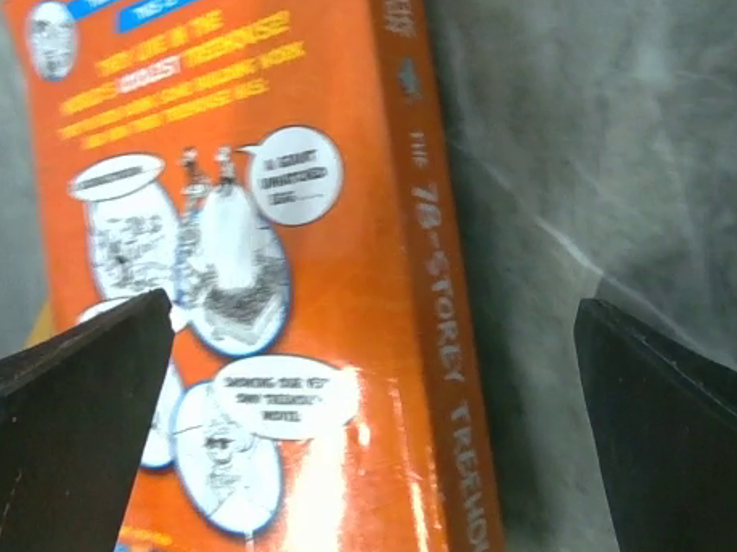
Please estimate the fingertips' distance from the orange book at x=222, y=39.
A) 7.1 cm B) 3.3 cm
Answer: A)
